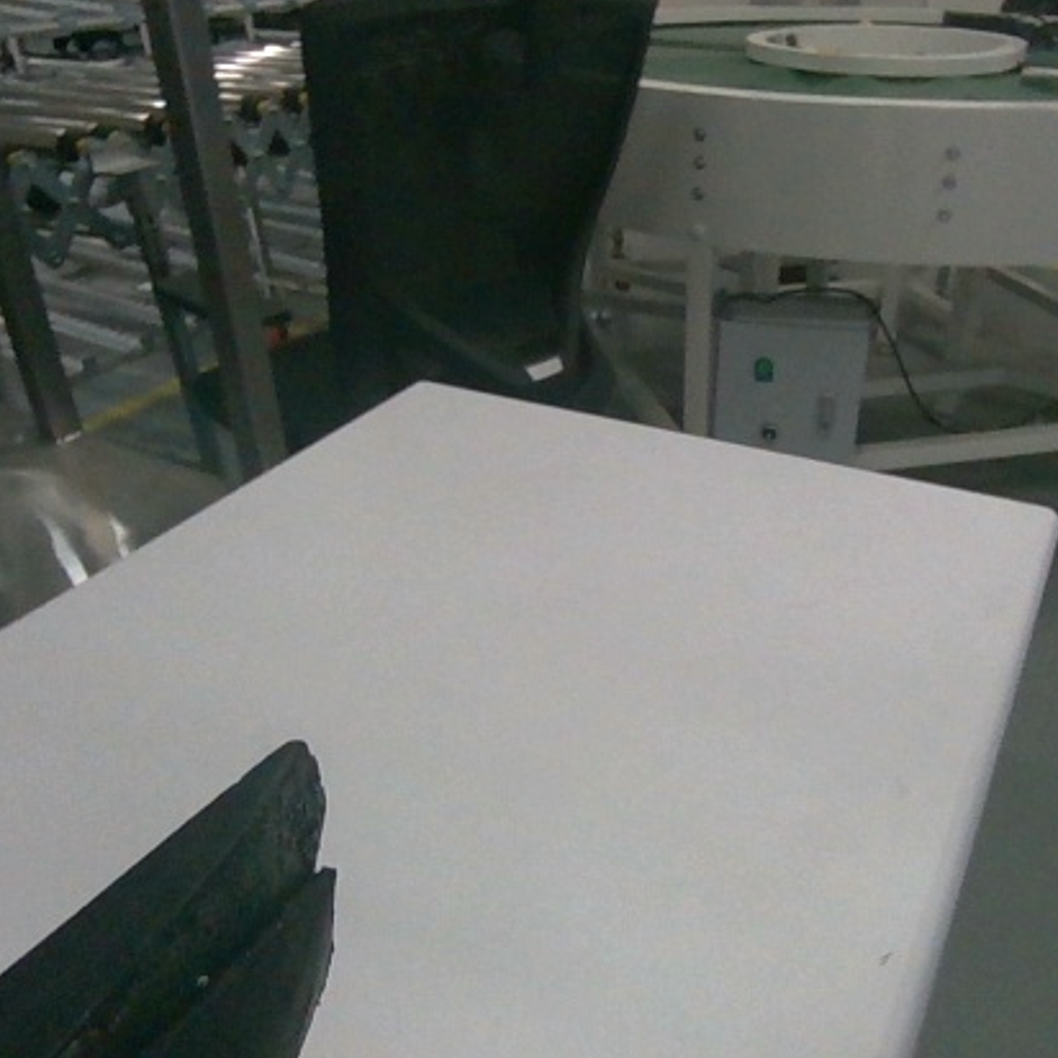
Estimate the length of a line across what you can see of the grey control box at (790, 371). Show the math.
Physical span: about 25.4 cm
Edges: (718, 361), (863, 382)
Span in the image = sqrt((863 - 718)^2 + (382 - 361)^2) = 147 px
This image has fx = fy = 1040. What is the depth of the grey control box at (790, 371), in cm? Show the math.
Depth = focal length * physical span / span in the image = 1040 * 25.4 / 147 = 179.7 cm
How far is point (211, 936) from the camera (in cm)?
8.2
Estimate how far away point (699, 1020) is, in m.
0.35
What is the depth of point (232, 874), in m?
0.08
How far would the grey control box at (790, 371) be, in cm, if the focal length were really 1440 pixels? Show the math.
Depth = focal length * physical span / span in the image = 1440 * 25.4 / 147 = 248.8 cm
